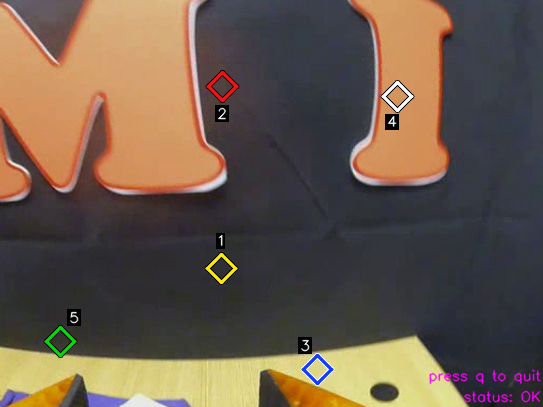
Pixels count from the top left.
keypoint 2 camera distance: 34 centimeters.
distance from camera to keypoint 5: 48 centimeters.
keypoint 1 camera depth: 45 centimeters.
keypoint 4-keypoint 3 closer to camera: Keypoint 4.
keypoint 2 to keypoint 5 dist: 56 centimeters.
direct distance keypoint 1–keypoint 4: 34 centimeters.
